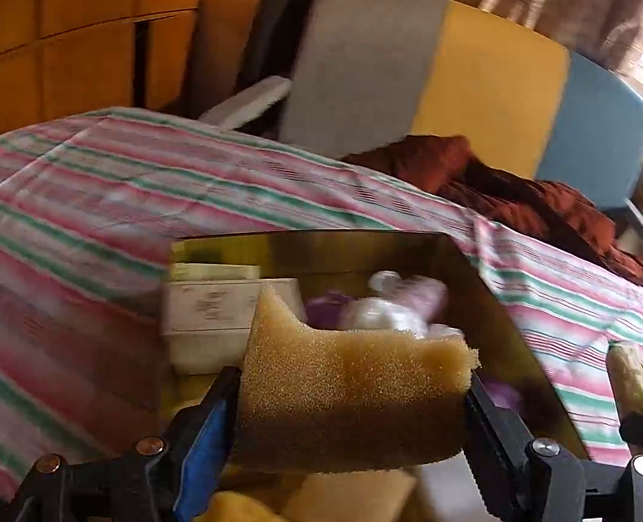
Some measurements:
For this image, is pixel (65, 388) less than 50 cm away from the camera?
yes
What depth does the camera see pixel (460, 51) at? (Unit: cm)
85.8 cm
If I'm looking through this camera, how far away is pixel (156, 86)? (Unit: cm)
107.2 cm
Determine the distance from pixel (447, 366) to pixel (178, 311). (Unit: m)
0.199 m
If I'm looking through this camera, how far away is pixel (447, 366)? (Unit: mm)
99 mm
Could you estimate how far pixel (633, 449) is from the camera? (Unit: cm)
14.5 cm
